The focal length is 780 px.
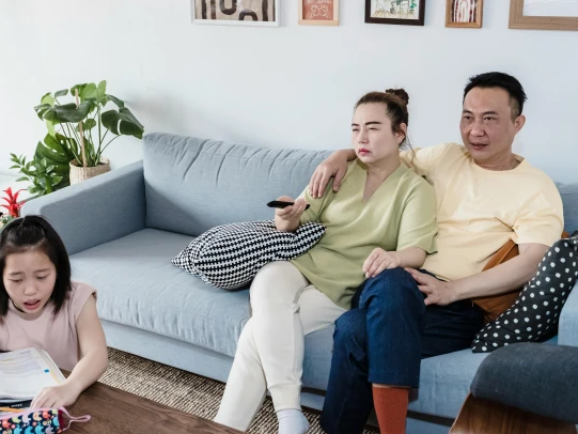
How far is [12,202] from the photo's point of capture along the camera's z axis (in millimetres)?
3285

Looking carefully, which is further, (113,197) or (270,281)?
(113,197)

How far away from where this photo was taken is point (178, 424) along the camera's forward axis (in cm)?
164

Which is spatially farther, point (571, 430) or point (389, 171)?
point (389, 171)

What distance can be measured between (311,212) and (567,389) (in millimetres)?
1118

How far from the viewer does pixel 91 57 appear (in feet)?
11.7

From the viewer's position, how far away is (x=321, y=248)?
2450 millimetres

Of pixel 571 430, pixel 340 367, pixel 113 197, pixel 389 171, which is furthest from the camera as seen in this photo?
pixel 113 197

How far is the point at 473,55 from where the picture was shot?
8.94ft

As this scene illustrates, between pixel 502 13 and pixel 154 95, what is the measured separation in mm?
1556

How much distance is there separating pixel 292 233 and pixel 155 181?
0.90 m

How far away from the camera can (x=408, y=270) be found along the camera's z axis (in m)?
2.20

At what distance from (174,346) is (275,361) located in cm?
59

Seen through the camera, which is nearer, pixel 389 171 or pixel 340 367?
pixel 340 367

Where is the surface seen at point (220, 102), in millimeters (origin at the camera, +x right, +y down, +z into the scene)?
(-291, -489, 3281)

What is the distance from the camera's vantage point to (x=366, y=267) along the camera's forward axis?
222 centimetres

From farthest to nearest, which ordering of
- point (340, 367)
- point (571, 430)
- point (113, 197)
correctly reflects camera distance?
point (113, 197) > point (340, 367) > point (571, 430)

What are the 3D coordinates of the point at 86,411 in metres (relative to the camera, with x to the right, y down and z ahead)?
(-0.44, 0.42, 1.68)

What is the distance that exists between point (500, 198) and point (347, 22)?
978 mm

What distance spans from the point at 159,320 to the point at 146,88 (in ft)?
4.41

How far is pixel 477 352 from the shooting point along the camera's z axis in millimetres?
2143

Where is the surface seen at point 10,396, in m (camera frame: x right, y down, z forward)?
(-0.60, 0.39, 1.66)

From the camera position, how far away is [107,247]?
2928 mm
